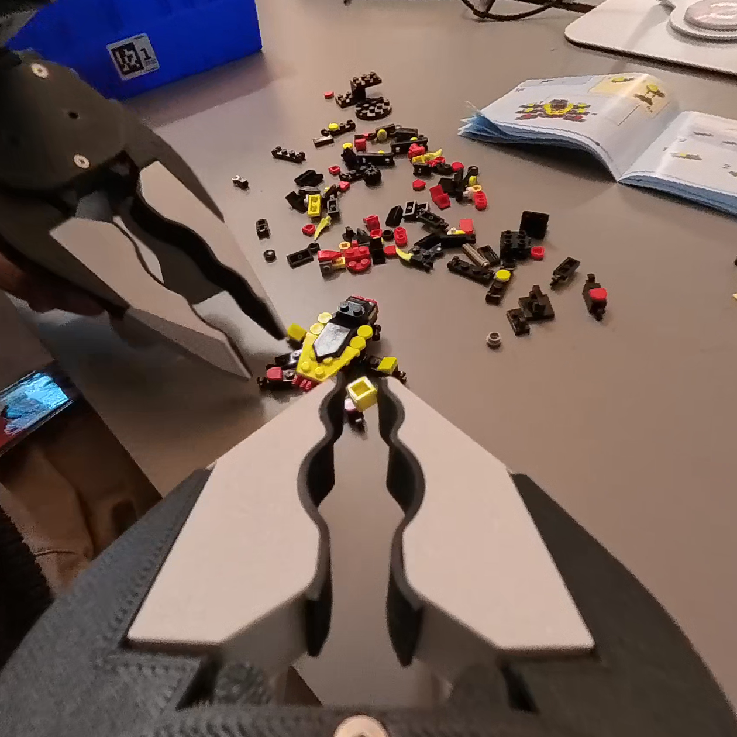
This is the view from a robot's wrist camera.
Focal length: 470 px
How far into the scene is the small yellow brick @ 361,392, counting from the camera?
Around 22.1 centimeters.

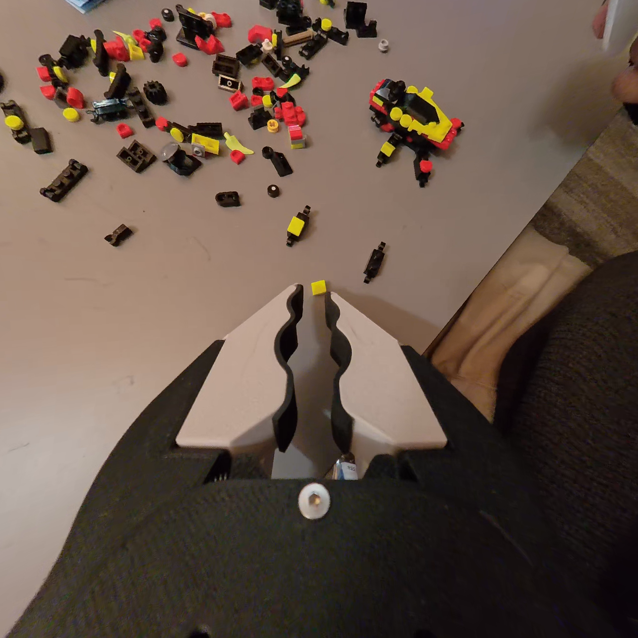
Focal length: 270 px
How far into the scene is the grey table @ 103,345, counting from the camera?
Around 14.9 centimeters.

